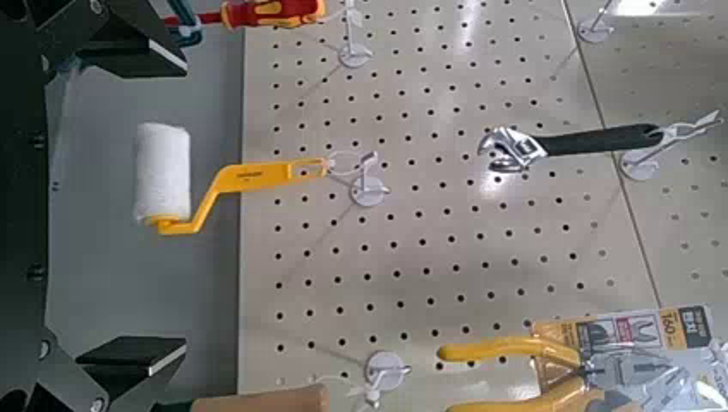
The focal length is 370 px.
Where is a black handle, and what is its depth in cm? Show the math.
Location: (625, 138)
Edge pixels: (544, 148), (662, 133)
Span in pixels = √((662 − 544)² + (148 − 133)²) = 119 px
Physical span ≈ 9.7 cm
Depth = focal length × physical span ÷ span in pixels = 370 × 9.7 ÷ 119 = 30.2 cm
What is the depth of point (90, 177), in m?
0.453
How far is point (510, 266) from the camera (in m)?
0.360
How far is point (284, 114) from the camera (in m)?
0.422
